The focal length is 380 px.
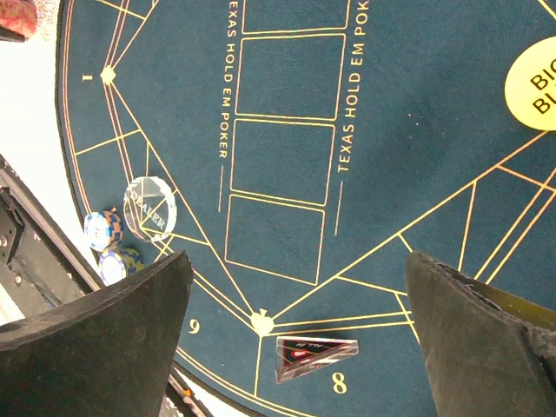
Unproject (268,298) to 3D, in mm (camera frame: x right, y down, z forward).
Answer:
(-7, 75, 316)

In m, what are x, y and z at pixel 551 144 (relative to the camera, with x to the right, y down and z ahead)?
(0.157, -0.037, 0.205)

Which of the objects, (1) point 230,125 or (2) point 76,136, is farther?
(2) point 76,136

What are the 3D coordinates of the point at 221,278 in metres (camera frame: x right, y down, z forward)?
(-0.050, 0.063, 0.339)

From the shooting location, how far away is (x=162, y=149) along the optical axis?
14.16 inches

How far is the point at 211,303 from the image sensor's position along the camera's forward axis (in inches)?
13.71

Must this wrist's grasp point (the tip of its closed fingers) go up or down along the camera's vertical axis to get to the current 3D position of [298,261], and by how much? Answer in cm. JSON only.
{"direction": "down", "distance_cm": 2.2}

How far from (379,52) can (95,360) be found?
24.1 cm

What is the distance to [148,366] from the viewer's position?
0.358 feet

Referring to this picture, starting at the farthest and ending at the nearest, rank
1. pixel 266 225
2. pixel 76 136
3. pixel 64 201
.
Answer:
pixel 64 201 → pixel 76 136 → pixel 266 225

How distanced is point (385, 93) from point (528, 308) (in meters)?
0.196

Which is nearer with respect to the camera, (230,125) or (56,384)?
(56,384)

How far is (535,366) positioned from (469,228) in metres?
0.185

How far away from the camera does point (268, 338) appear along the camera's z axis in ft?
1.050

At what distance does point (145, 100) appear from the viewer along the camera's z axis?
0.364 meters

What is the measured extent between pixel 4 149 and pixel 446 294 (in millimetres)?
583

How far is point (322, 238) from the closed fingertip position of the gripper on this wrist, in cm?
13.9

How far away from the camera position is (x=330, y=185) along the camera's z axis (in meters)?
0.277

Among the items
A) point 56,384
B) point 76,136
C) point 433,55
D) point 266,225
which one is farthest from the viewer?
point 76,136

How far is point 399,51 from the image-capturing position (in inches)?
9.55

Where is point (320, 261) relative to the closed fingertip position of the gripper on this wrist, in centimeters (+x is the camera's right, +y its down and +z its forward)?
(2.5, 2.0, 13.9)

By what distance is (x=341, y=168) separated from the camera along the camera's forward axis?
0.271 meters

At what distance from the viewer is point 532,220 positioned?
0.214 meters

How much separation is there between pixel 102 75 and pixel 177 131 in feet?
0.384

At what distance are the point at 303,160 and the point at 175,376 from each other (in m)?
0.283

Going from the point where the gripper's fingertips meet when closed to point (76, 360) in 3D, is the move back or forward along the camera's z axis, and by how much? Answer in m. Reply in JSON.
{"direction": "back", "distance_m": 0.073}

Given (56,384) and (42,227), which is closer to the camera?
(56,384)
